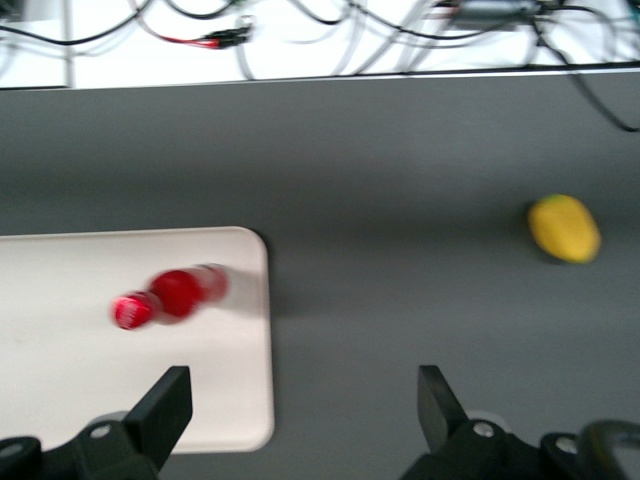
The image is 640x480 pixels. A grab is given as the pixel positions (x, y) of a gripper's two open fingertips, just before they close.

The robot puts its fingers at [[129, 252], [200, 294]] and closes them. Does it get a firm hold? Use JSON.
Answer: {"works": false, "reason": "misses"}

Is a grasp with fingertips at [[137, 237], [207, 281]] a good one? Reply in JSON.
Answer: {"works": false, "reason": "misses"}

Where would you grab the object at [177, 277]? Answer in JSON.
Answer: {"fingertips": [[134, 261], [181, 339]]}

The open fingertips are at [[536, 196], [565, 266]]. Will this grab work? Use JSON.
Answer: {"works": true}

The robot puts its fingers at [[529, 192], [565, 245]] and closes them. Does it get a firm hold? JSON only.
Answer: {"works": false, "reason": "finger_hits_object"}

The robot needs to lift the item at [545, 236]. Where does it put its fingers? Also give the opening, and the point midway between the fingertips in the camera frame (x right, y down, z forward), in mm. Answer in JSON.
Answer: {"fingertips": [[524, 247], [584, 204]], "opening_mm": 88, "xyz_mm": [272, -18, 453]}

